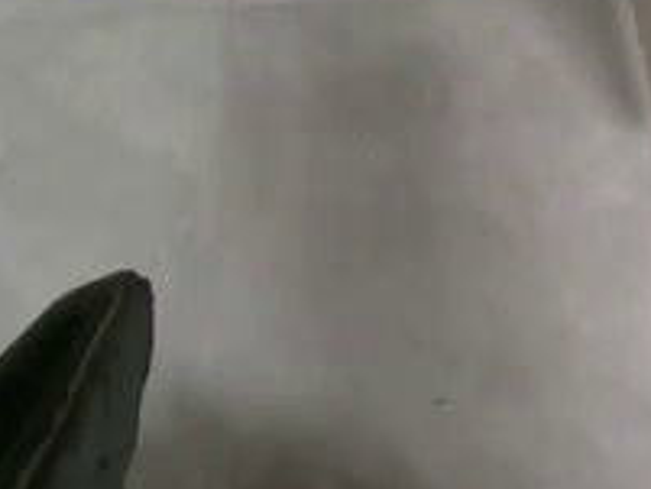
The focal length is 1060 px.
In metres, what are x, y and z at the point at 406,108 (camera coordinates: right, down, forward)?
(0.064, -0.102, 0.806)

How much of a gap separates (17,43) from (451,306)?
41.8cm

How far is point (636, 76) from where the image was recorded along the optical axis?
762 mm

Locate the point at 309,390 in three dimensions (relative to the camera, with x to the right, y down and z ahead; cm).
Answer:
(-0.9, 10.7, 78.5)

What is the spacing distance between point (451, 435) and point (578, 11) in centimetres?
32.6

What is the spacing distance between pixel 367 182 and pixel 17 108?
0.973ft

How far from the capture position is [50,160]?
882 mm

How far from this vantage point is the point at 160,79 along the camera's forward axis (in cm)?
87.0

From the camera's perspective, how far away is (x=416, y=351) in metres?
0.77

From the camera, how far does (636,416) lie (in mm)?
717

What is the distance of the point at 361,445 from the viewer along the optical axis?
76.7cm

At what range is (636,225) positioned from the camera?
2.435 ft

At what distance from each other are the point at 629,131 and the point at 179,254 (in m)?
0.35

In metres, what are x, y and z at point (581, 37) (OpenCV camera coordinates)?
(0.191, -0.153, 0.779)

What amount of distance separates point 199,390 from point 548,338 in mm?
263

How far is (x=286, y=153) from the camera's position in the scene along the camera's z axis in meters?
0.83

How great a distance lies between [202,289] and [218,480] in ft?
0.47

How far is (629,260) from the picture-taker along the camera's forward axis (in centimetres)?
73.9
